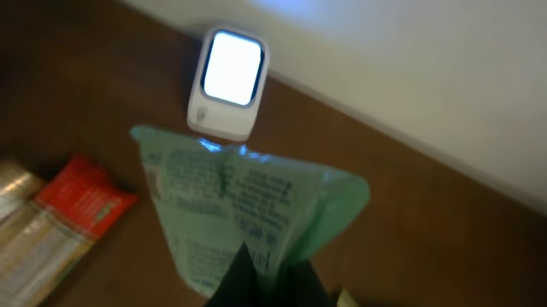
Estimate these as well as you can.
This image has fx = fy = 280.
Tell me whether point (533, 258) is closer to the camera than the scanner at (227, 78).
Nope.
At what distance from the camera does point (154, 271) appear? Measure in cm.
About 34.0 cm.
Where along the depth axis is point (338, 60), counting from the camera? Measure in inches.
Estimated at 15.6 in.
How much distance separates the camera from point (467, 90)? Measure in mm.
About 360 mm.
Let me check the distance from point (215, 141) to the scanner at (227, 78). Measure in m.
They're about 0.098 m apart.
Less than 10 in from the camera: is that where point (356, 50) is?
Nope.
